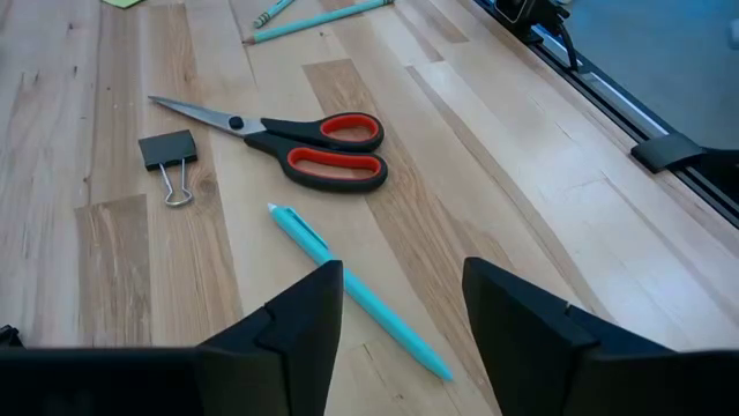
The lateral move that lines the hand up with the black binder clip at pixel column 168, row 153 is 6 in left.
